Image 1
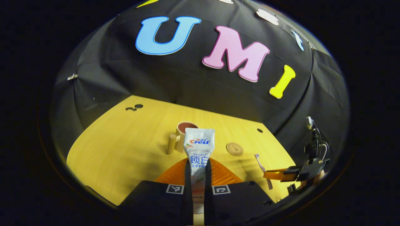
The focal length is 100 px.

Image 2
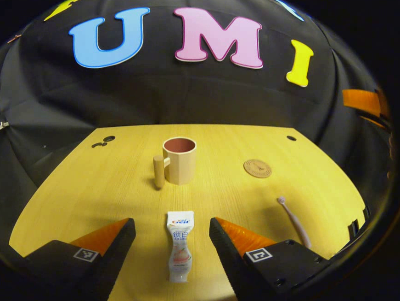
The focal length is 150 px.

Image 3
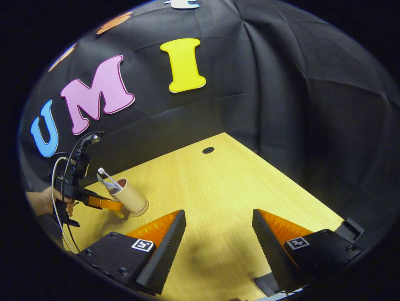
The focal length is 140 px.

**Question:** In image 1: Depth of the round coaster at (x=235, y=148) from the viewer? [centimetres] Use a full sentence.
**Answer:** The distance from the camera to the round coaster at (x=235, y=148) is 40.8 cm.

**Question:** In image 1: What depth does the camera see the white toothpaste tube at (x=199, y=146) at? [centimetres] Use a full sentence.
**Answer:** Along the camera's viewing axis, the white toothpaste tube at (x=199, y=146) is 13.2 cm out.

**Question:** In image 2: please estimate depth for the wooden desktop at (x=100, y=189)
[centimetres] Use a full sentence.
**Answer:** In camera coordinates, the wooden desktop at (x=100, y=189) has a depth of 28.8 cm.

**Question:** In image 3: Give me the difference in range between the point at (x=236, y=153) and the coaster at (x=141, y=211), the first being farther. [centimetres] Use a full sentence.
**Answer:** Compared with the coaster at (x=141, y=211), the point at (x=236, y=153) is farther from the lens by 15.5 cm.

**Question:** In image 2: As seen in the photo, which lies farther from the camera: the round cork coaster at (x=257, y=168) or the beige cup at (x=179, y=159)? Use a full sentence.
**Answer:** When the round cork coaster at (x=257, y=168) and the beige cup at (x=179, y=159) are compared by camera distance, the farther is the round cork coaster.

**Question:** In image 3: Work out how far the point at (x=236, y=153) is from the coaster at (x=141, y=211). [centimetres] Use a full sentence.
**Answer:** The point at (x=236, y=153) and the coaster at (x=141, y=211) are 40.1 cm apart.

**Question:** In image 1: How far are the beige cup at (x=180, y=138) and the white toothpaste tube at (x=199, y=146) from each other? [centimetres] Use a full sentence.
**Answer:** The beige cup at (x=180, y=138) and the white toothpaste tube at (x=199, y=146) sit about 17.6 cm from each other.

